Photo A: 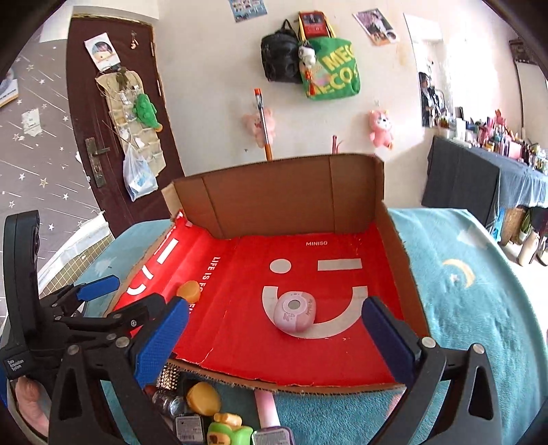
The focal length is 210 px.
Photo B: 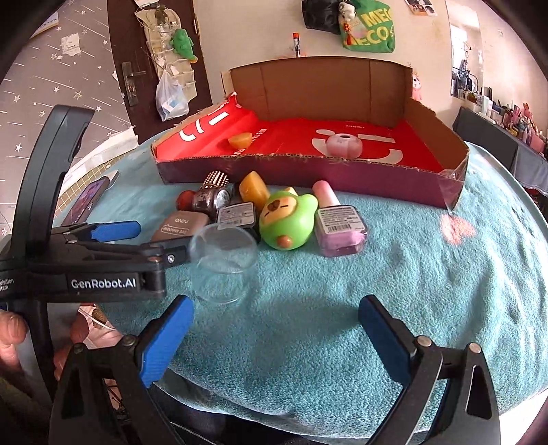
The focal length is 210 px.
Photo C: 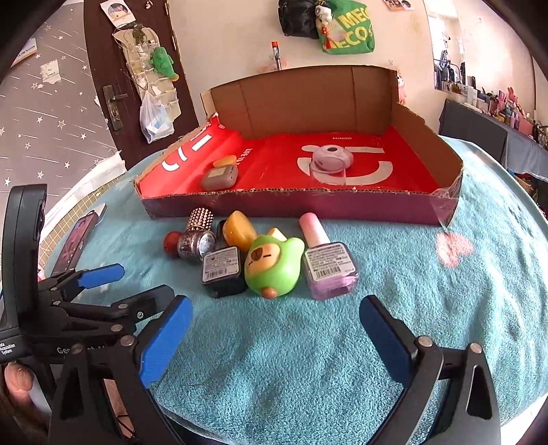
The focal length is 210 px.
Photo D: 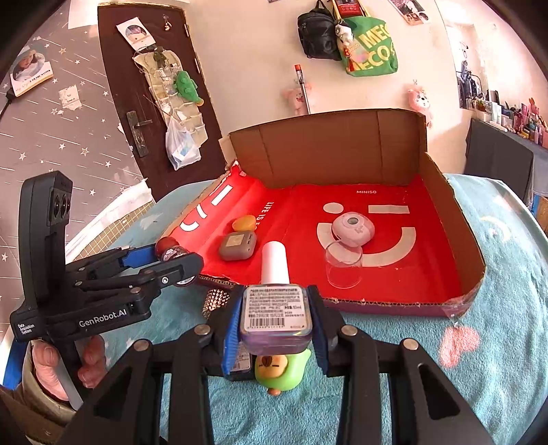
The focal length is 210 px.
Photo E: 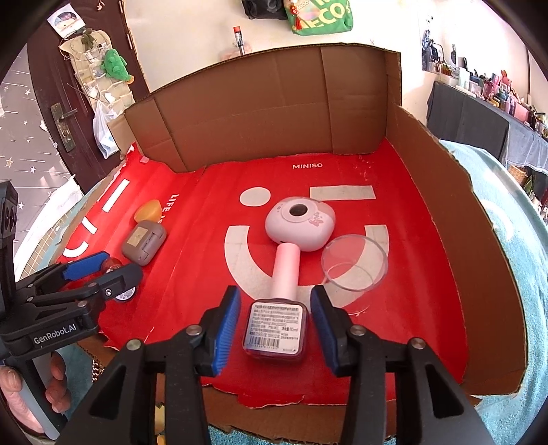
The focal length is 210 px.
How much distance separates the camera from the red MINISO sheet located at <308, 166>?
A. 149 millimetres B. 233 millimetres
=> B
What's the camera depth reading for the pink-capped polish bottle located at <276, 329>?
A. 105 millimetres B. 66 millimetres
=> A
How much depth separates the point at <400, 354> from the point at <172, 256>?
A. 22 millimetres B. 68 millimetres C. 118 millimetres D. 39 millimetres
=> C
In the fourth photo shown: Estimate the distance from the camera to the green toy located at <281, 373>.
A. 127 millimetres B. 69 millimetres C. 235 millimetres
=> A
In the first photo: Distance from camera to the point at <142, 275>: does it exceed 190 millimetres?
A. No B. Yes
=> B
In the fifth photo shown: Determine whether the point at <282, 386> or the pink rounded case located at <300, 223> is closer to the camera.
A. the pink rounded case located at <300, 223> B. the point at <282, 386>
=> B
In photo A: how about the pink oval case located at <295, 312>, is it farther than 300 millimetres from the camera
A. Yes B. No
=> B
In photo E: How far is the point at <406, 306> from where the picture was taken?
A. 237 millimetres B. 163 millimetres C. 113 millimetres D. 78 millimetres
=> C
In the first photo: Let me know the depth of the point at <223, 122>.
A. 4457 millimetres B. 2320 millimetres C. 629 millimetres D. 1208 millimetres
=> D
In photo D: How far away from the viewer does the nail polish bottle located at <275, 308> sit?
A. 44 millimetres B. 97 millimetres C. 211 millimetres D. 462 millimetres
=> B
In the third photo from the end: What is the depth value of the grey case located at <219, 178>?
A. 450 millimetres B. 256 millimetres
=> B
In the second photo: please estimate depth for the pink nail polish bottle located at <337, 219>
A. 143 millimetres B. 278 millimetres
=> A
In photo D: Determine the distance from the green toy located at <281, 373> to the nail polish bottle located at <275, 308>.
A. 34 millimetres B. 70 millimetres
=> B
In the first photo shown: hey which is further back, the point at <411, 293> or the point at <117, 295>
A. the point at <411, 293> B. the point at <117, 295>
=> B
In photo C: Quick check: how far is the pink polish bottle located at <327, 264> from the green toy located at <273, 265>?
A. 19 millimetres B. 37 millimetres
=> B
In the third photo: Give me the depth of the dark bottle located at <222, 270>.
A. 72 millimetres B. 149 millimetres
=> B
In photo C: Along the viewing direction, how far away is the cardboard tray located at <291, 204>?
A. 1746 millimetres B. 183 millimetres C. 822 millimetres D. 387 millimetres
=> B
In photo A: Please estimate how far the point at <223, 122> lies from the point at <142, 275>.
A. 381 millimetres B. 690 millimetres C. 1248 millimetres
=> C
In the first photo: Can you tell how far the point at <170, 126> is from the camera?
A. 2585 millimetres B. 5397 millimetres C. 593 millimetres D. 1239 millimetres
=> D
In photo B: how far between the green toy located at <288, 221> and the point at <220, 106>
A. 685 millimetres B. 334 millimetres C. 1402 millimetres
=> B
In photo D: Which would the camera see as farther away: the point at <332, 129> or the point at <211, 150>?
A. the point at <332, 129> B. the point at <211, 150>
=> B
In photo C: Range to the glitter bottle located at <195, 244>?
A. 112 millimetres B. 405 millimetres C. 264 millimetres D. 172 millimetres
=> D
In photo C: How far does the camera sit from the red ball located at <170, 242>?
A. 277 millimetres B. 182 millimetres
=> B
